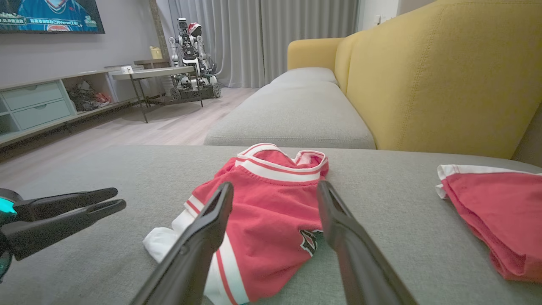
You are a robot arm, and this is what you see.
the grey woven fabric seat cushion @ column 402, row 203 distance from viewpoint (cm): 27.3
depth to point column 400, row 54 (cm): 51.6
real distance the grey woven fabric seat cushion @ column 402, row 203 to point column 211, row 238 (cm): 27.6
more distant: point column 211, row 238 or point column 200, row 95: point column 200, row 95
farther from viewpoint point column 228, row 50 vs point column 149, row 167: point column 228, row 50
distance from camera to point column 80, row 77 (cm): 206.6
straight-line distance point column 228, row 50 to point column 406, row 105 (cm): 362.8
